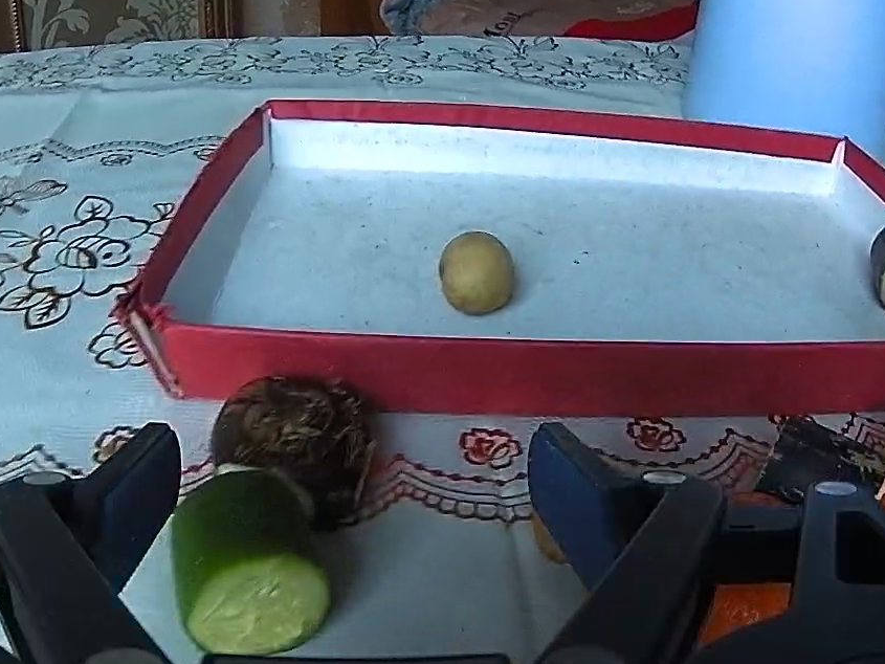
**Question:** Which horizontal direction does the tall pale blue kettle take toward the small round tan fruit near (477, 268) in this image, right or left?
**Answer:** Left.

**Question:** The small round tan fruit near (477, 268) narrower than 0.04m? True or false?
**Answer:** True.

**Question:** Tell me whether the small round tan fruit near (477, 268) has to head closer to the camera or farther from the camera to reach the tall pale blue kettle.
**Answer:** Farther.

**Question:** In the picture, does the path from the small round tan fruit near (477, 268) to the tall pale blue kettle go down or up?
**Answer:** Up.

